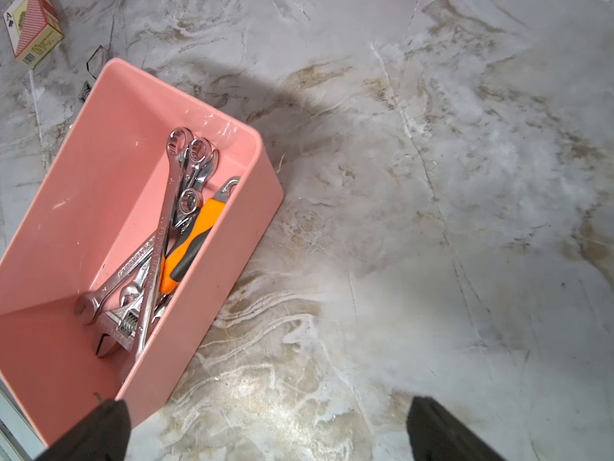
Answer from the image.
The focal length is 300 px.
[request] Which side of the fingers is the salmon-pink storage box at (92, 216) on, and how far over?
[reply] 16.6 cm to the left.
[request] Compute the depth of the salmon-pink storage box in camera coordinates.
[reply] Roughly 27.4 cm.
